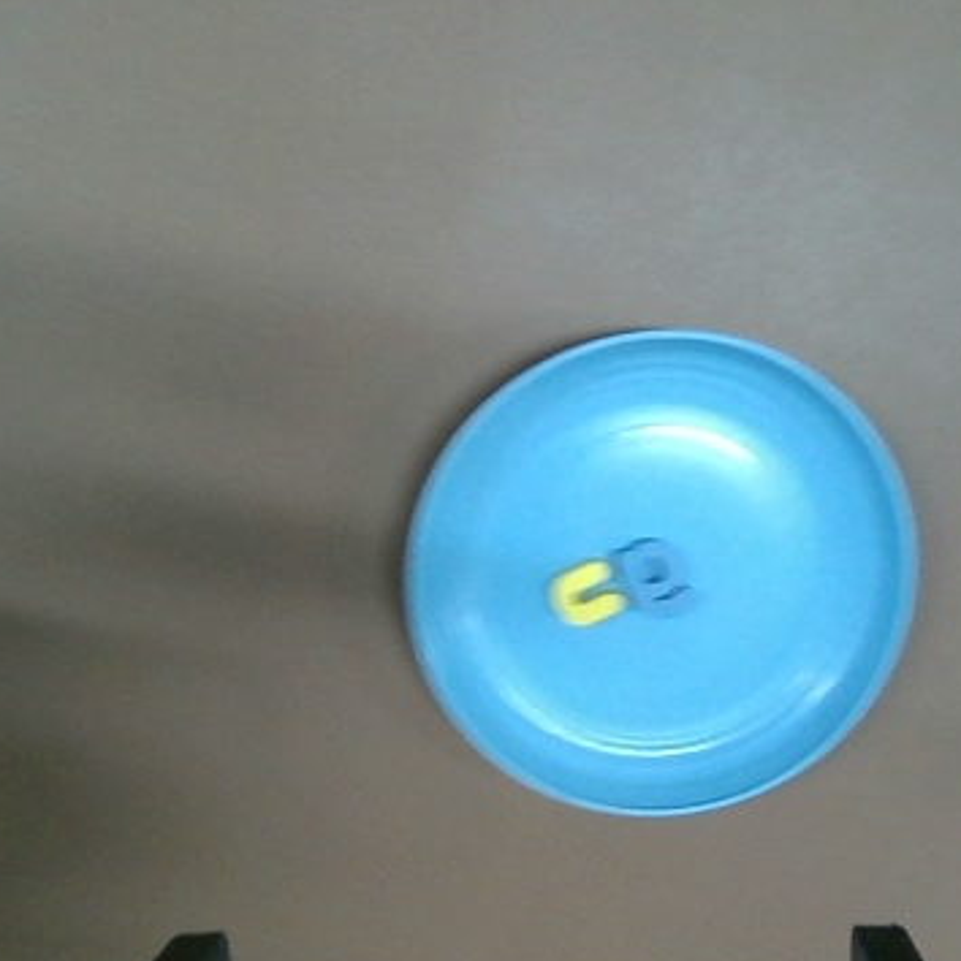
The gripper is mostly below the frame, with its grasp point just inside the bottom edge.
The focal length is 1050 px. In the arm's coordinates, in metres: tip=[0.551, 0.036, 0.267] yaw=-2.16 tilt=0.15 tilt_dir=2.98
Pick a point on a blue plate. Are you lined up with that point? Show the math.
Blue plate: at (658, 576)
Spot straight below the gripper: (537, 543)
Gap right in the picture ≈ 0.048 m
Gap up in the picture ≈ -0.015 m
Picture right, in the arm's axes = (cos(yaw), sin(yaw)) = (cos(-2.16), sin(-2.16)) = (-0.556, -0.831)
Picture up, in the arm's axes = (-sin(yaw), cos(yaw)) = (0.831, -0.556)
Move = gap right * picture right + gap up * picture up = 0.048 * (-0.556, -0.831) + (-0.015) * (0.831, -0.556) = (-0.039, -0.032) m
Target = tip + move = (0.551, 0.036) + (-0.039, -0.032) = (0.512, 0.004) m
Length of the move = sqrt((-0.039)^2 + (-0.032)^2) = 0.050 m
Lined up (within 0.02 m)? 0.050 >= 0.02, so no
